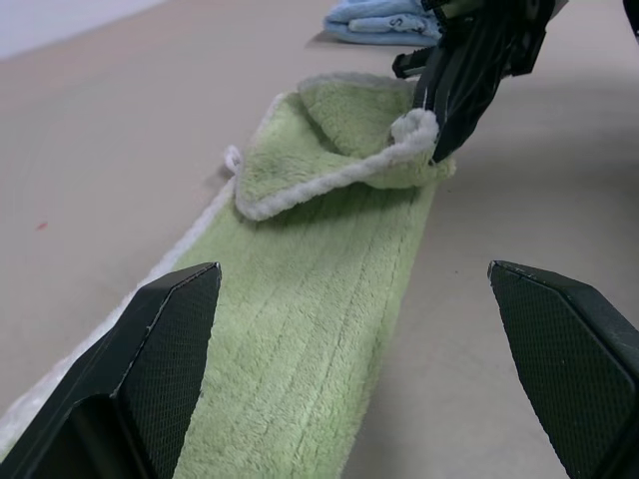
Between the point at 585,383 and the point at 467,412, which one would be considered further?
the point at 467,412

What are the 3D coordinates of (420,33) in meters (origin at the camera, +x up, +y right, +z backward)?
(0.224, 0.109, -0.418)

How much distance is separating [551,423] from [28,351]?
183mm

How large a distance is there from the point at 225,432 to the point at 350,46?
0.420 m

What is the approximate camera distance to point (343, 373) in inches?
5.27

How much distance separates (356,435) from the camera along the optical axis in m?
0.120

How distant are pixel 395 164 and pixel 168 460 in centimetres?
13.7

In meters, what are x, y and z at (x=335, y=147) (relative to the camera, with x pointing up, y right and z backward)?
(0.052, 0.009, -0.218)

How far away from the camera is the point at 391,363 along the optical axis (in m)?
0.137

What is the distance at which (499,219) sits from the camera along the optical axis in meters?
0.184

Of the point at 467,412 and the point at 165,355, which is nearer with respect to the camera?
the point at 165,355

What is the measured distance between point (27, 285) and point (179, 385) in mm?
163

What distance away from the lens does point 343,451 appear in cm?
11.6

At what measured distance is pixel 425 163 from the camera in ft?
0.563

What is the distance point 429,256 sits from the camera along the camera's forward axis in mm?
170

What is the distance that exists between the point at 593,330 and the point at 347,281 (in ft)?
0.339

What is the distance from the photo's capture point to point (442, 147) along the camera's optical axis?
0.165 m

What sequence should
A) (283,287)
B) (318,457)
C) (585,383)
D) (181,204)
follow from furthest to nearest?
(181,204)
(283,287)
(318,457)
(585,383)

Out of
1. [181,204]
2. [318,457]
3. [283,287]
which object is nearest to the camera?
[318,457]

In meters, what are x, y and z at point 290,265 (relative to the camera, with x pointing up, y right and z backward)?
(-0.010, -0.013, -0.172)

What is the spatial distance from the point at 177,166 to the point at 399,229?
0.159m

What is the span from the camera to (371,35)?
0.444 meters

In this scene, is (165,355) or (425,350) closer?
(165,355)
